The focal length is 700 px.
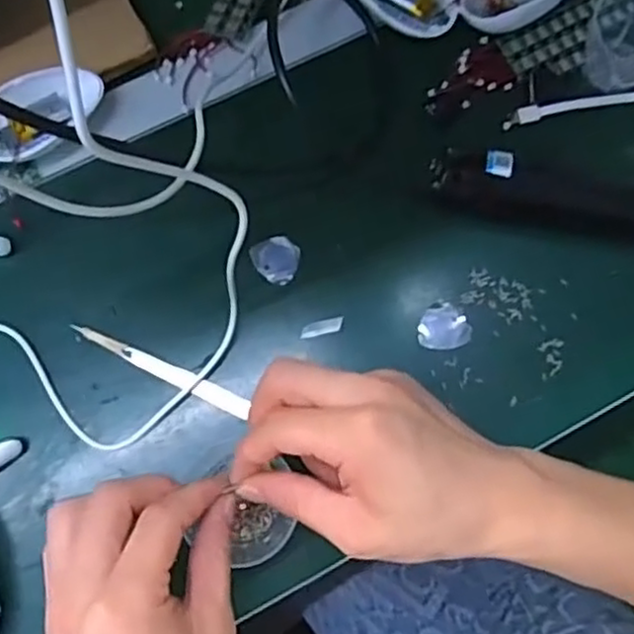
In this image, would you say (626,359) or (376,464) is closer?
(376,464)

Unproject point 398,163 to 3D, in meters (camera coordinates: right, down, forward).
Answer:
(0.054, -0.102, 0.465)

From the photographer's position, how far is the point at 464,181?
1.516ft

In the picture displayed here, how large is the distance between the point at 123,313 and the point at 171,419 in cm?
7.5

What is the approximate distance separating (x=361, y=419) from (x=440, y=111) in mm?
258

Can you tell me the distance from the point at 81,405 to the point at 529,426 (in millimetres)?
275

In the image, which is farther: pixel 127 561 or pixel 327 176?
pixel 327 176

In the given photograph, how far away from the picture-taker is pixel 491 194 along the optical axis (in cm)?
46.3

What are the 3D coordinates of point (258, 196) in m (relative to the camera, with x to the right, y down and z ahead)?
(-0.039, -0.080, 0.458)

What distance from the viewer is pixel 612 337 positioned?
1.482 ft

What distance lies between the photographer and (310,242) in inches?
17.88

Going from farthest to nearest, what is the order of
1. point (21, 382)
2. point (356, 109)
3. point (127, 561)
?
point (356, 109) > point (21, 382) > point (127, 561)

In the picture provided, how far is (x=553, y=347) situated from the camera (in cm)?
44.6

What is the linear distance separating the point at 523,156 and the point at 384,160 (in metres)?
0.09

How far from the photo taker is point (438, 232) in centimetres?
45.7

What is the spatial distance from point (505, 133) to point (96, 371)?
310 millimetres

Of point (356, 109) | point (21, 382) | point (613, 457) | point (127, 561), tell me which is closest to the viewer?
point (127, 561)

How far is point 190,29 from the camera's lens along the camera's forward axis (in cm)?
48.4

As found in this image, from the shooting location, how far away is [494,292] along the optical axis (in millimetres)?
453

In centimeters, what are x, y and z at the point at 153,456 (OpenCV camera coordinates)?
(-9.9, 8.4, 42.3)

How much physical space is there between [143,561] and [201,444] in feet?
0.44

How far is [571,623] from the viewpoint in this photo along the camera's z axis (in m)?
0.53

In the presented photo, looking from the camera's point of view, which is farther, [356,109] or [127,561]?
[356,109]
